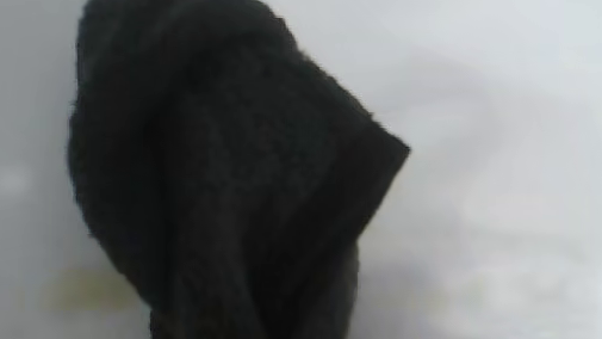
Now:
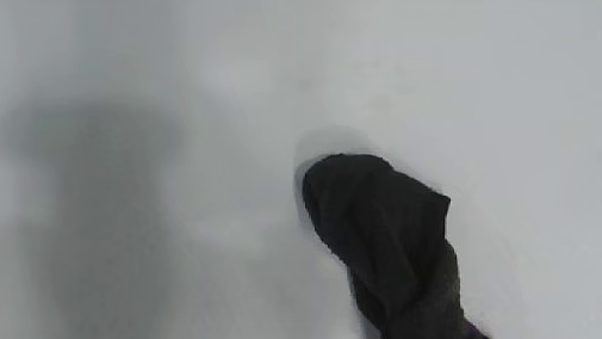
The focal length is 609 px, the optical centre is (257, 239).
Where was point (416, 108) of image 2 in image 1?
out of view
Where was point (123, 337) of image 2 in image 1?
out of view
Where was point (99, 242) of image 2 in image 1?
out of view
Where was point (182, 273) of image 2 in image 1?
out of view
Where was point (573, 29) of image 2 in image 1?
out of view
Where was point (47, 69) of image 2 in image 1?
out of view
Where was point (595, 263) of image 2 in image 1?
out of view
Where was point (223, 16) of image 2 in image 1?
[471, 97]
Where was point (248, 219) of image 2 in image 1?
out of view
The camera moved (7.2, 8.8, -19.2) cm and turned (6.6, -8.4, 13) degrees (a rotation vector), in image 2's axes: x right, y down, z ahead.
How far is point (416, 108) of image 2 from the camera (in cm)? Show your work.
In image 1: out of view, so can't triangulate
Estimated depth: about 28.5 cm
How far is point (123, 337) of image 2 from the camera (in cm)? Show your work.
In image 1: out of view, so can't triangulate
Estimated depth: about 30.8 cm
